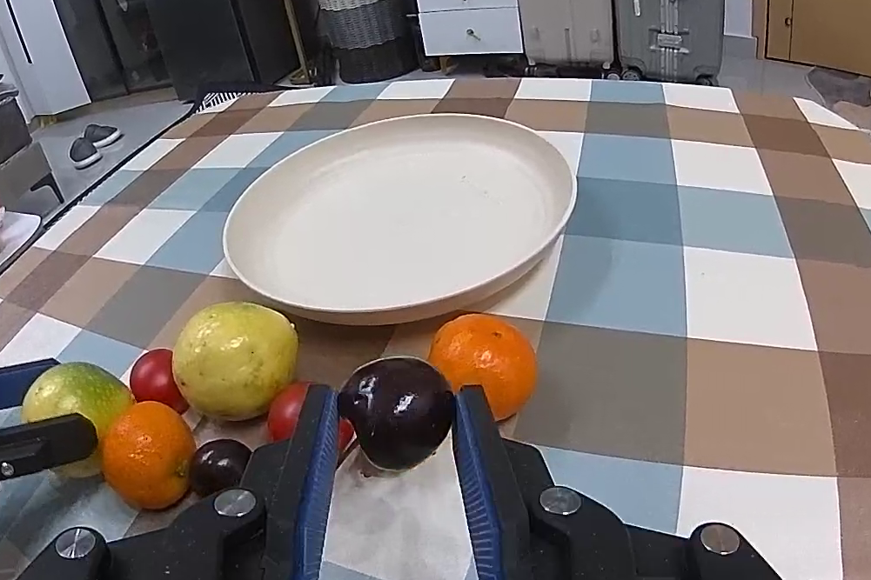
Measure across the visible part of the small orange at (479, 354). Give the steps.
True size ≈ 4.0 cm
Edges: (441, 327), (531, 392)
Size in the image = √((531 - 441)² + (392 - 327)²) = 111 px
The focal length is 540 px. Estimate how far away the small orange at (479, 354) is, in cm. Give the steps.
Depth = focal length × true size / size in the image = 540 × 4.0 / 111 = 19.5 cm
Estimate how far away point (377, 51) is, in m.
1.793
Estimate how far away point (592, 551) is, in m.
0.062
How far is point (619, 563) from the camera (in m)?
0.060
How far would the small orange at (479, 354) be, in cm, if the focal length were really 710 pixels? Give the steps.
Depth = focal length × true size / size in the image = 710 × 4.0 / 111 = 25.6 cm
